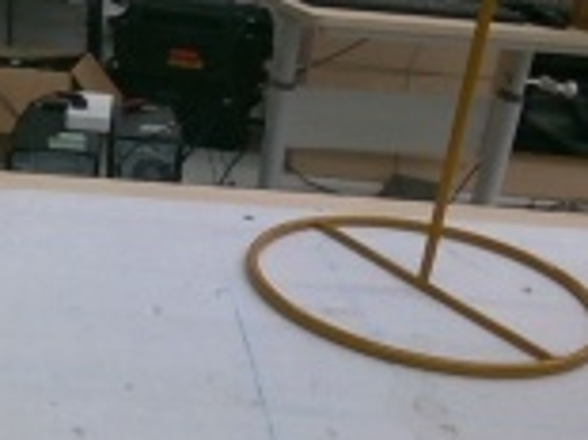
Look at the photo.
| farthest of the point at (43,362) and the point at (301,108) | point at (301,108) |
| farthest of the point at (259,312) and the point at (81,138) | point at (81,138) |
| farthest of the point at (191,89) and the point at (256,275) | point at (191,89) |
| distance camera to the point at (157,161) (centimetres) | 178 |
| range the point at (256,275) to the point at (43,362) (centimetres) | 13 |
